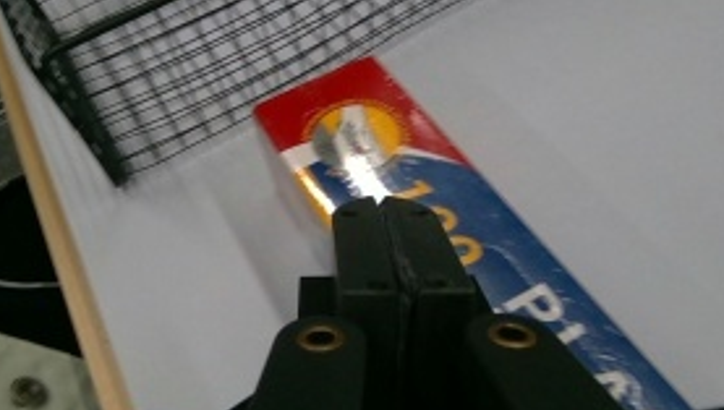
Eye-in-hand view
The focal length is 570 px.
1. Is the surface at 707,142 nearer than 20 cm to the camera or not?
No
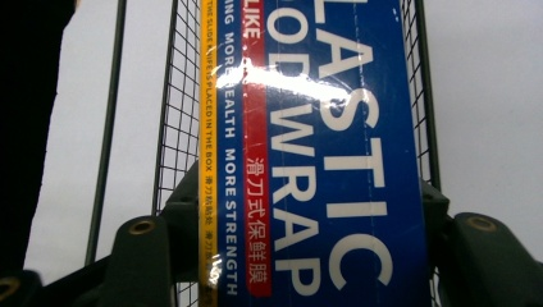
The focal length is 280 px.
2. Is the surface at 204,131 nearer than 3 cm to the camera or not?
No
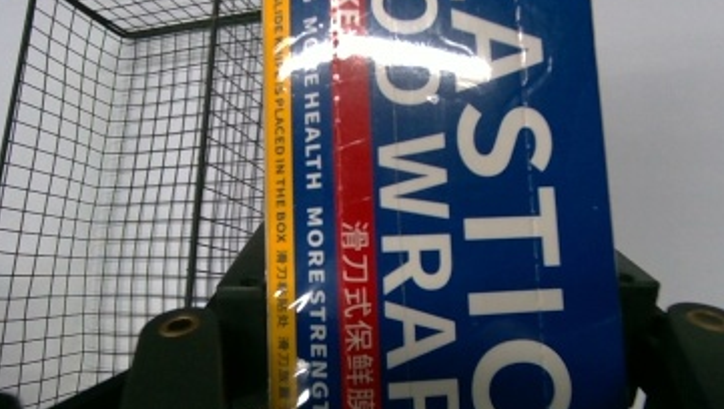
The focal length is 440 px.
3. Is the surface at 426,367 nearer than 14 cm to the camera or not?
Yes
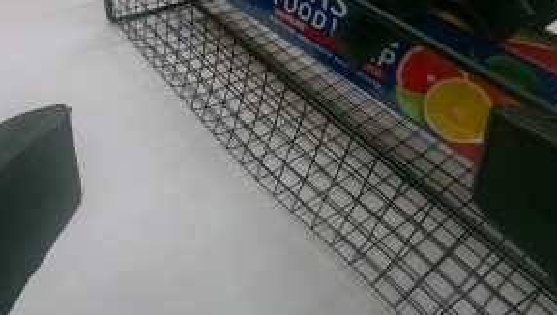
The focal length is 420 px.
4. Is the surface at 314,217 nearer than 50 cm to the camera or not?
Yes
